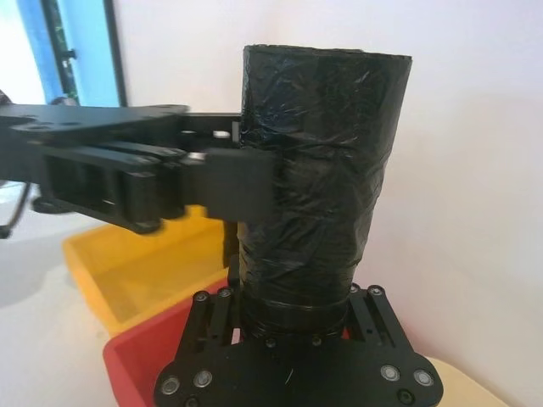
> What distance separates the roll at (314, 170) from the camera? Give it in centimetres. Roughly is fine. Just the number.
10
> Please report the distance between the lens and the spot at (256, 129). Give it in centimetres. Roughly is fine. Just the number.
10
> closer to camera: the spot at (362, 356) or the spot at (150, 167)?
spot at (150, 167)
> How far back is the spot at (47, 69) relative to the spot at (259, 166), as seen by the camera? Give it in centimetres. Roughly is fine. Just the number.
159
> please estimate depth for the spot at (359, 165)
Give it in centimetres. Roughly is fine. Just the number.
10
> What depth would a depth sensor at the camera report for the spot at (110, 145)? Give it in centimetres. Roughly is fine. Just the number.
10
